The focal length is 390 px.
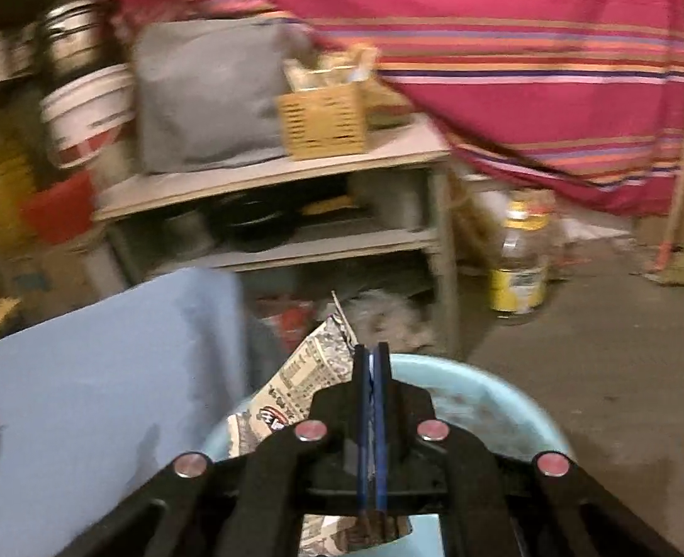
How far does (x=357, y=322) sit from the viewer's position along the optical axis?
0.960m

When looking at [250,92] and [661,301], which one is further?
[661,301]

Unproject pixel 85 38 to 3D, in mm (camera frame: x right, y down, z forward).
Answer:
(-706, -619, 717)

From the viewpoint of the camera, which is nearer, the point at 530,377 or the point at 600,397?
the point at 600,397

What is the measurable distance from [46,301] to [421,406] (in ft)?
3.414

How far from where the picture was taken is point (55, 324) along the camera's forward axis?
48.8 centimetres

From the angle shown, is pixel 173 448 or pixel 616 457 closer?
pixel 173 448

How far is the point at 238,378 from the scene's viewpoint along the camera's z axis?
15.87 inches

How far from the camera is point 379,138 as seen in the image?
765 mm

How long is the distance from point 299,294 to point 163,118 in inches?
23.09

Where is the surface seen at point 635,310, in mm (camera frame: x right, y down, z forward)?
(876, 112, 919)

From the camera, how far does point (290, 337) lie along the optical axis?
39.17 inches

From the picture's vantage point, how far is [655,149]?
92.3cm

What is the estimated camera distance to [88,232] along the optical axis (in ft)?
2.540

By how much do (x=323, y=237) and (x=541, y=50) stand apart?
77.0 cm

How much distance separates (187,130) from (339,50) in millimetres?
433

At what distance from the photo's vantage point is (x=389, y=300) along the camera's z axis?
37.01 inches

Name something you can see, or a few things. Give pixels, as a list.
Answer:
- black-and-white printed packet (297,380)
